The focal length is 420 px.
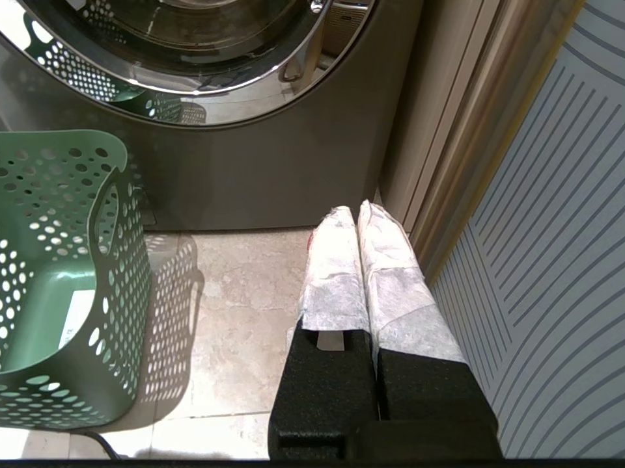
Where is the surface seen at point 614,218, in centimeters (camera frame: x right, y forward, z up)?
(17.7, 24.0, 0.9)

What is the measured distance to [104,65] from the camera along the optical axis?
0.583 metres

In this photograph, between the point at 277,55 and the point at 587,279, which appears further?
the point at 277,55

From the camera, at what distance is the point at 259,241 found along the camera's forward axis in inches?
36.58

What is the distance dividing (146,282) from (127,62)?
0.369 m

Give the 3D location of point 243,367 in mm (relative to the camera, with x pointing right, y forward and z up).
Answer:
(-123, 751, -239)

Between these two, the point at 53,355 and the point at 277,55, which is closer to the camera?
the point at 53,355

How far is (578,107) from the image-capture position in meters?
0.262

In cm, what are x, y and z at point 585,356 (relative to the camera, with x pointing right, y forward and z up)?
(18.1, 27.1, -8.1)

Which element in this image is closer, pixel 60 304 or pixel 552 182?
pixel 552 182

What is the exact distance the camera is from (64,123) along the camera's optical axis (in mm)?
664

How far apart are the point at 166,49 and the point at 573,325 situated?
0.583 m

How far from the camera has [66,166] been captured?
683 mm

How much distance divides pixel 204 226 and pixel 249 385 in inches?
13.09

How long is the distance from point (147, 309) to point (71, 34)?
446 millimetres

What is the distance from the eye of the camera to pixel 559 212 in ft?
0.939

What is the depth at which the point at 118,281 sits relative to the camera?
0.579 metres

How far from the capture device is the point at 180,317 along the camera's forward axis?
2.650ft

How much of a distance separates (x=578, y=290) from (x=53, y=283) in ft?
2.859

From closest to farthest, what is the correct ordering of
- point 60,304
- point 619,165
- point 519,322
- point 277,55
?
1. point 619,165
2. point 519,322
3. point 277,55
4. point 60,304

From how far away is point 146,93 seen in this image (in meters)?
0.609

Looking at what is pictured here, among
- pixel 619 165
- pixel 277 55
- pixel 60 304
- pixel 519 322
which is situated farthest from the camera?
pixel 60 304

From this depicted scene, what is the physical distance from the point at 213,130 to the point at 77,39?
21.5 cm
